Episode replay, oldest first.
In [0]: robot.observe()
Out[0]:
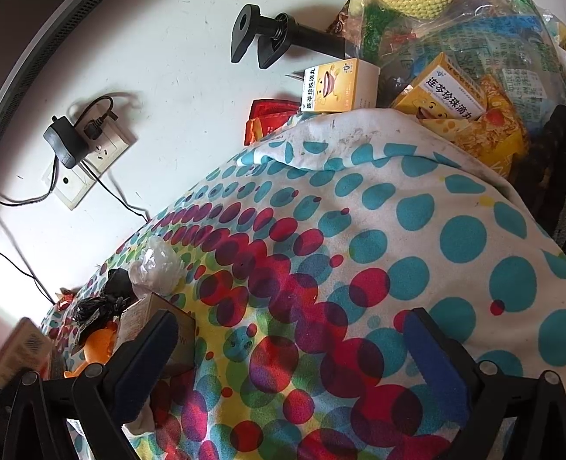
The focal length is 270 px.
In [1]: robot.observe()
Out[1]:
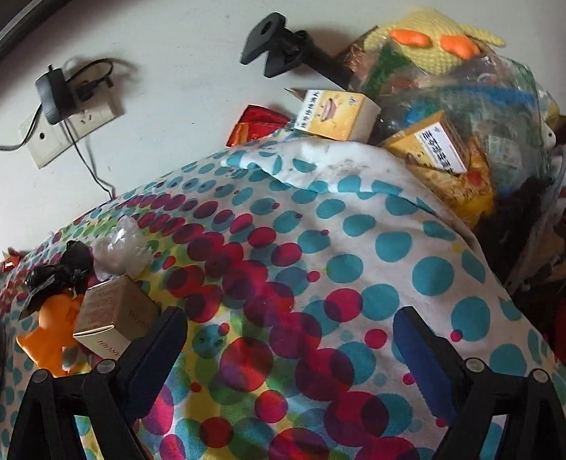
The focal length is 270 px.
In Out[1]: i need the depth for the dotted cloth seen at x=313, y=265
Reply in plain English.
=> Roughly 18 cm from the viewpoint.
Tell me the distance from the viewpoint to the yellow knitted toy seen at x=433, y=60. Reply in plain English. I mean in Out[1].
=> Somewhere near 22 cm.
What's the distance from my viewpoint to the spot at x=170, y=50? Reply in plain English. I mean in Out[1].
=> 27 cm or so.
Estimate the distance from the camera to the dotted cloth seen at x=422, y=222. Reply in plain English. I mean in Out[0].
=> Close to 13 cm.
